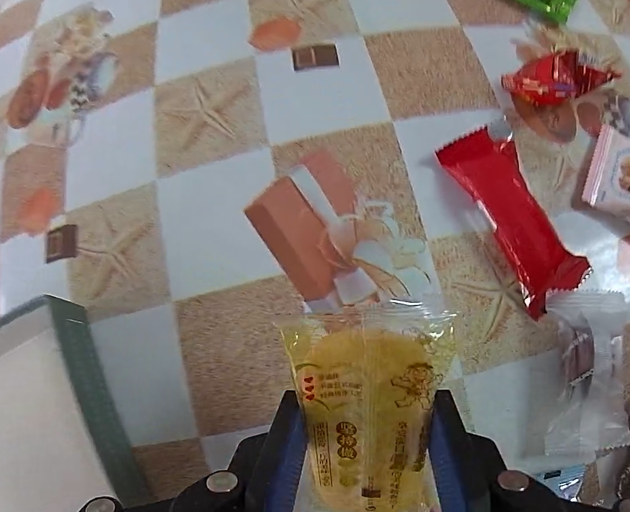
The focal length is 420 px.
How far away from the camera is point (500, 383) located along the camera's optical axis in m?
0.168

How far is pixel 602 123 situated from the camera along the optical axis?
0.196 m

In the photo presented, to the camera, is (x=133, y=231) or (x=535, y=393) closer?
(x=535, y=393)

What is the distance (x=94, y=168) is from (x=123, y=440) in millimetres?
145

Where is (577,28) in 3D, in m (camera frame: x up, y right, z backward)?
(0.165, 0.173, -0.214)

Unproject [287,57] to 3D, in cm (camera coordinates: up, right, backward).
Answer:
(11.2, -1.8, -21.5)

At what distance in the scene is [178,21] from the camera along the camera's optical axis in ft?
0.759

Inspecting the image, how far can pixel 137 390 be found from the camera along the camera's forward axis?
0.180 meters

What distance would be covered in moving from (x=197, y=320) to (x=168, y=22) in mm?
195

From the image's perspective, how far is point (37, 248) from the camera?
0.660ft

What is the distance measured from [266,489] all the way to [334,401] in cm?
3.9

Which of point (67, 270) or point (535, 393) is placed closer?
point (535, 393)

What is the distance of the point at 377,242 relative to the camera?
18.8cm

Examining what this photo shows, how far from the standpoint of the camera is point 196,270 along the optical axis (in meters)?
0.191

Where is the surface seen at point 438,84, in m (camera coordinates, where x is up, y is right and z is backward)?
(0.094, 0.064, -0.205)

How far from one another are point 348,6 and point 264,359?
0.209m

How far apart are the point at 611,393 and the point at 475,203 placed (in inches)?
4.40

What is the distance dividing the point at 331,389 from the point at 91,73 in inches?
9.94

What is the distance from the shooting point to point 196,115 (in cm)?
21.0

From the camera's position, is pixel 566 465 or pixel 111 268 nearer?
pixel 566 465

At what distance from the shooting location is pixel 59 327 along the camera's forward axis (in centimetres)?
15.8
